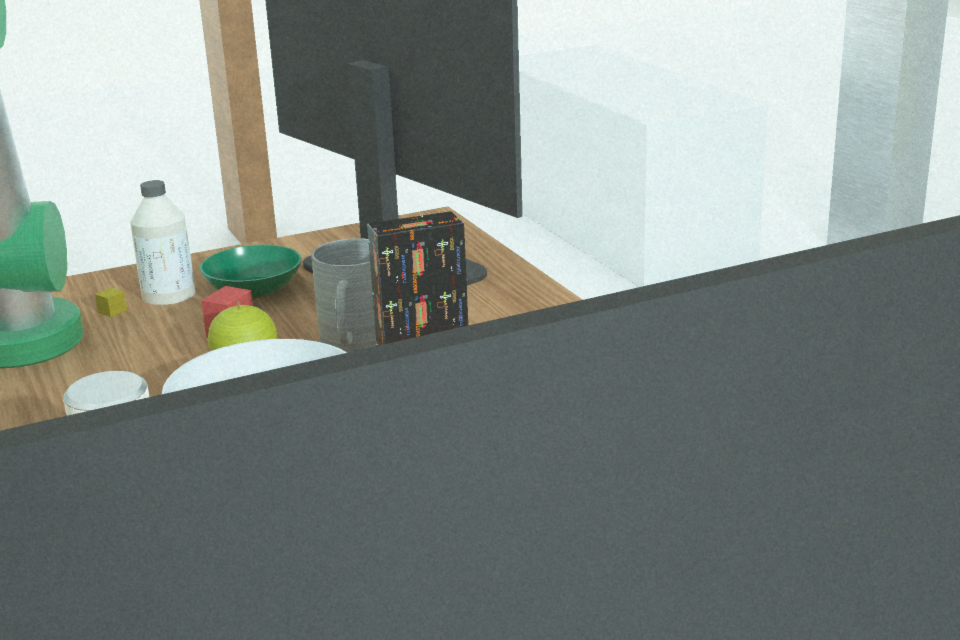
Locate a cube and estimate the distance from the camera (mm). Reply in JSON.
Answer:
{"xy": [111, 302], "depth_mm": 1547}

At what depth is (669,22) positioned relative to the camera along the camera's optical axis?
635.1 centimetres

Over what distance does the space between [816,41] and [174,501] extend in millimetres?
5631

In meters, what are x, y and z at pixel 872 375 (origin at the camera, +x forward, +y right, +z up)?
(0.818, 0.259, -0.037)

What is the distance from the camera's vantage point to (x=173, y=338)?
1485 millimetres

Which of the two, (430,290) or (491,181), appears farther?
(491,181)

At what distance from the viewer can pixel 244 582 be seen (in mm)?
667

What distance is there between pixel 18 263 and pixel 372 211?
439 millimetres

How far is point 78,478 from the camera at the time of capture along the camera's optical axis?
0.605 m

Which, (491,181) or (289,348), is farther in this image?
(491,181)

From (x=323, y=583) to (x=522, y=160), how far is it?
302.7 cm

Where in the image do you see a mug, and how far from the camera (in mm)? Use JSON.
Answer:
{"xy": [344, 294], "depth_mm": 1360}

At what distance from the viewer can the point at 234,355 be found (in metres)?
1.324

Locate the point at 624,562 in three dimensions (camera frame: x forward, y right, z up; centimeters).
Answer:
(78.3, 9.1, -15.3)

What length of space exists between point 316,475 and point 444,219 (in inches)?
23.88

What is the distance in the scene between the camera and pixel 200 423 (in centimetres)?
62.2

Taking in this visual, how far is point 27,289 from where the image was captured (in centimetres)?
142.0

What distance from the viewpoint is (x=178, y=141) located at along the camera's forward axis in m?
4.608

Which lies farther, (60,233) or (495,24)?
(60,233)
